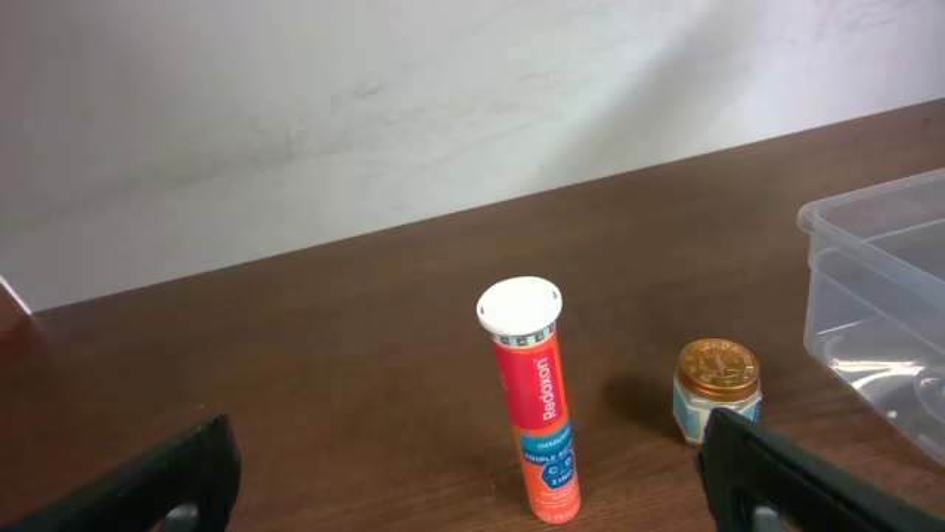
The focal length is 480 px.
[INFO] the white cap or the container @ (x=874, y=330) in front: The white cap
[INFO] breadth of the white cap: 32 mm
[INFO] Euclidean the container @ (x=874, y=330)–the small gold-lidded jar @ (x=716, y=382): 96 mm
